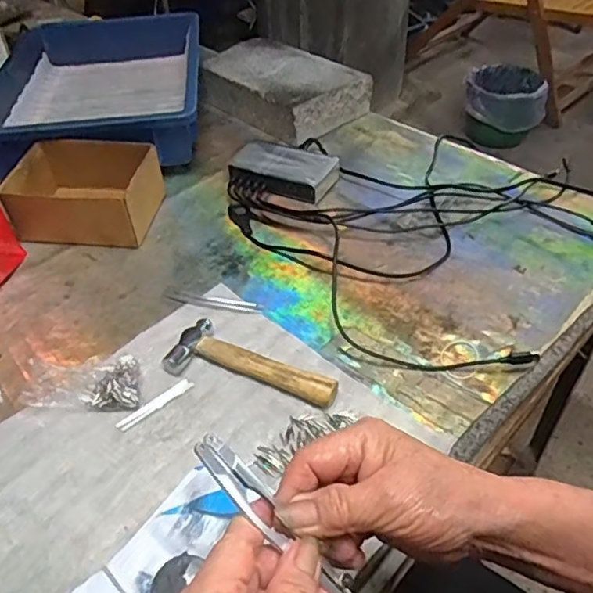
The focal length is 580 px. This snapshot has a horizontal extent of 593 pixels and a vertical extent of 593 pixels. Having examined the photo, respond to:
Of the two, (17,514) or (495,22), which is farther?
(495,22)

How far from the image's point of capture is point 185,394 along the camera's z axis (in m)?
0.508

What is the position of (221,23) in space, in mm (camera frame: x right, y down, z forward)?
(-265, -970, 2057)

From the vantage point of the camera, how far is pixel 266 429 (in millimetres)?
481

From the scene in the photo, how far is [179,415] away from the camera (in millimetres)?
493

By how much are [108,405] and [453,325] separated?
1.063 feet

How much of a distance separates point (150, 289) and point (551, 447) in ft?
2.619

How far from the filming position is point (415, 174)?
2.420 ft

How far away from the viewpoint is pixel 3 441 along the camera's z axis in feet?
1.562

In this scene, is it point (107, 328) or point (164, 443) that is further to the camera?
point (107, 328)

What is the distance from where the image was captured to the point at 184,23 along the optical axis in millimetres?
952

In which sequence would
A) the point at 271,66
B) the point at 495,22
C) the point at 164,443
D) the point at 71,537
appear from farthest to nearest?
the point at 495,22 > the point at 271,66 > the point at 164,443 > the point at 71,537

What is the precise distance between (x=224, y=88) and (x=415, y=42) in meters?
1.384

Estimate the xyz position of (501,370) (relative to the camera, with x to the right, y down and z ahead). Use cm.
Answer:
(17.9, 6.5, 50.7)

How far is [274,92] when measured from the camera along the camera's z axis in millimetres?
784

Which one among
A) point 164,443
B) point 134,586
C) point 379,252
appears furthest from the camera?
point 379,252

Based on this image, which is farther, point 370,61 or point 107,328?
point 370,61

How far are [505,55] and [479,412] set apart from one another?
199.3 centimetres

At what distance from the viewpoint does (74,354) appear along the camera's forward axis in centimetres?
54.0

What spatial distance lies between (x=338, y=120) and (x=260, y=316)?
0.379m

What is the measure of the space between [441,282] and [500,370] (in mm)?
124

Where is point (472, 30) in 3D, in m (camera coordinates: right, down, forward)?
(0.652, -0.982, 2.146)

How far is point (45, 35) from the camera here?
0.934 m
